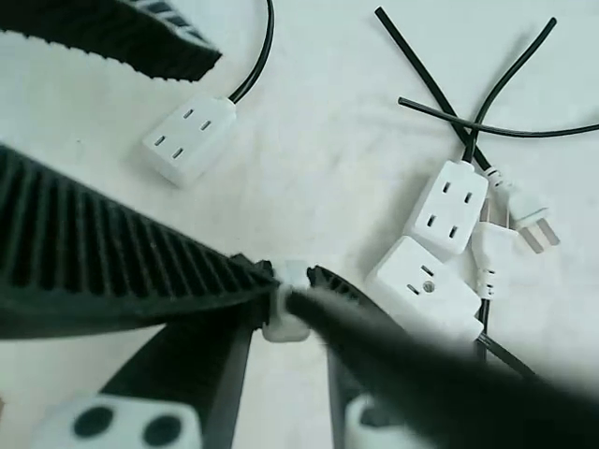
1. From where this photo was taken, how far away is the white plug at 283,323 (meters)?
0.118 m.
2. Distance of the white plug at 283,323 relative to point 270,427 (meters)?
0.100 m.
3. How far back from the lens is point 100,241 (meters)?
0.071 m.
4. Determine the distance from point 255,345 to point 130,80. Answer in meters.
0.177 m.
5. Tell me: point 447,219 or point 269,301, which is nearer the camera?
Point 269,301.
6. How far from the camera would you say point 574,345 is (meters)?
0.217 m.
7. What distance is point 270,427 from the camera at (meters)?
0.193 m.
